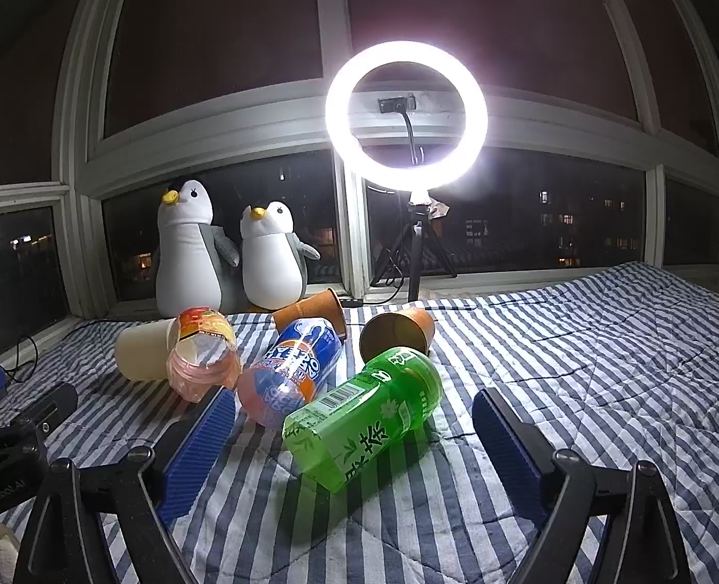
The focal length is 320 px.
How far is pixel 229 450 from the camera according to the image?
0.734ft

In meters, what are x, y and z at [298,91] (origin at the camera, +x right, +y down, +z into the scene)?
(-0.116, -0.390, 0.522)

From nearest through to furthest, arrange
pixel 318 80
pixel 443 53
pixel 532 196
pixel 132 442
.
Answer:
pixel 132 442
pixel 443 53
pixel 318 80
pixel 532 196

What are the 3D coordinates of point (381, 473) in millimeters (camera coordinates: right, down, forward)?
(16, 128, 198)

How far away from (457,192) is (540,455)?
0.652 metres

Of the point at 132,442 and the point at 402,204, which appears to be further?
the point at 402,204

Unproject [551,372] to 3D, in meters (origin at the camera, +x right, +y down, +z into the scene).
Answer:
(0.207, 0.084, 0.289)

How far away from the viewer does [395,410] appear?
0.206 meters

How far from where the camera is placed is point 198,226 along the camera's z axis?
0.533 meters

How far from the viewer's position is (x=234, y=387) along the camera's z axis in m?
0.304

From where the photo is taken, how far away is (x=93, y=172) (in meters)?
0.546

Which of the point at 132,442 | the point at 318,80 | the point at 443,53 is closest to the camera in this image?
the point at 132,442

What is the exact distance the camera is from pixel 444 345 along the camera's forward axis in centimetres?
38.3

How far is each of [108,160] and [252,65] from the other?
0.413 m

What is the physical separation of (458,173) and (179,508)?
1.757 ft

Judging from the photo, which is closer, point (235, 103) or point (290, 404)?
point (290, 404)

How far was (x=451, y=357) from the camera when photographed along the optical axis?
1.157 feet

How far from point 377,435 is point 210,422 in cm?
12.8

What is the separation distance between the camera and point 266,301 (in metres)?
0.578

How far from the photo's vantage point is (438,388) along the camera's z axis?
0.771 ft

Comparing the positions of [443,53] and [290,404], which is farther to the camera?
[443,53]

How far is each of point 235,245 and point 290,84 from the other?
0.340 metres

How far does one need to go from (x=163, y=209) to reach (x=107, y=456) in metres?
0.473
